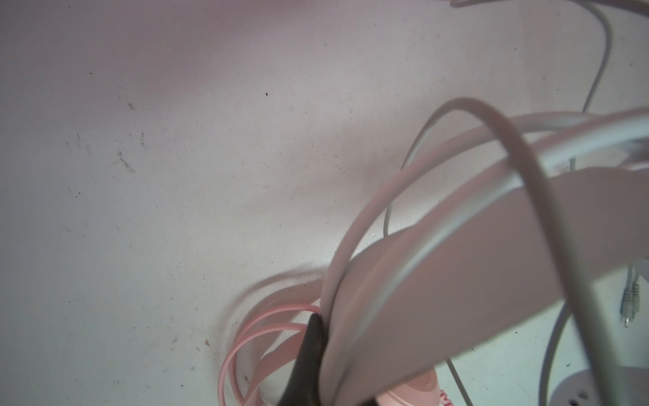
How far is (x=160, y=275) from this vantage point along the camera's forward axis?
24.3 cm

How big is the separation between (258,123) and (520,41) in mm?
289

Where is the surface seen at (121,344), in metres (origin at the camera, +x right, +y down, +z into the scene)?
(-0.226, 0.151, 0.251)

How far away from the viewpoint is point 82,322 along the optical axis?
0.243 meters

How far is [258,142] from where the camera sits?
23.3 centimetres

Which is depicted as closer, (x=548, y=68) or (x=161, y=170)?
(x=161, y=170)

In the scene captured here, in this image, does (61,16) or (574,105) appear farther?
(574,105)

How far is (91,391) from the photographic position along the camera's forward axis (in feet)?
0.838

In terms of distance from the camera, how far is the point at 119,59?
211 millimetres

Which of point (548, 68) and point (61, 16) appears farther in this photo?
point (548, 68)

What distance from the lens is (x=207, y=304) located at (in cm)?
25.3

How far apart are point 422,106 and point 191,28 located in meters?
0.239

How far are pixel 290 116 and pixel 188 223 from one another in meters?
0.150

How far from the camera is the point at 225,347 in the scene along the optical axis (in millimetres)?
263

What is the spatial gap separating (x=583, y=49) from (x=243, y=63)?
36.8 cm

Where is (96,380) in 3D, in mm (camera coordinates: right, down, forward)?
(-257, 189, 254)

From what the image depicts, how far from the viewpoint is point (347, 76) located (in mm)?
232

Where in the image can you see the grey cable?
(466, 103)
